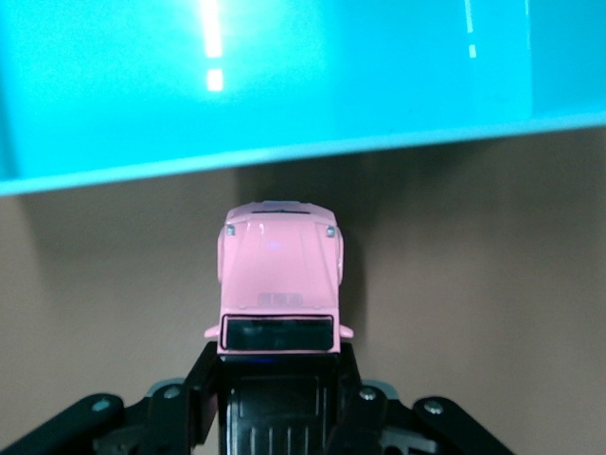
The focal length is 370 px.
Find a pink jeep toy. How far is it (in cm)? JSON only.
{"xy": [280, 248], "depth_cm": 15.6}
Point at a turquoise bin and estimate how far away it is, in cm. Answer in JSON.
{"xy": [120, 89], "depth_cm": 20.9}
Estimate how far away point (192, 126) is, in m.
0.210
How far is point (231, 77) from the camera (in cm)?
20.7
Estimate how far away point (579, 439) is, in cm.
22.4
